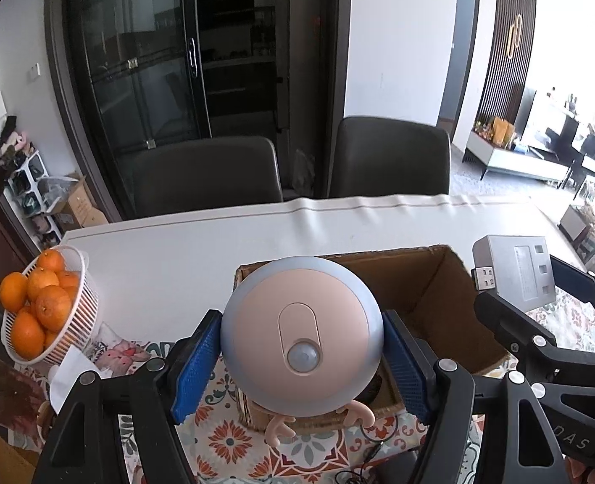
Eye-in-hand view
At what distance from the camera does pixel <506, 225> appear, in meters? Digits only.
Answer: 0.52
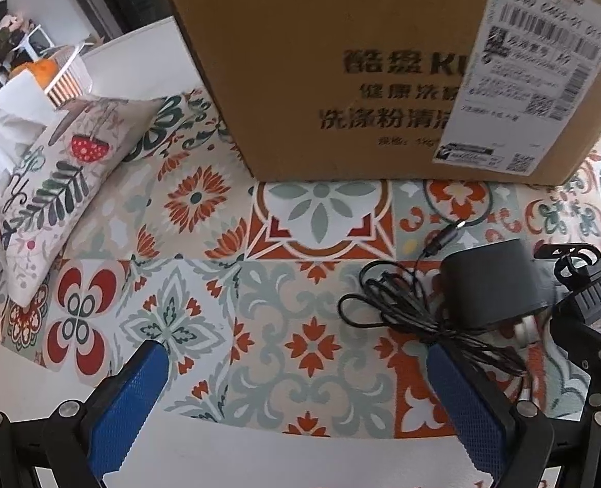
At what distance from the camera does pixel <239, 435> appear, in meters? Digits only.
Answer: 0.15
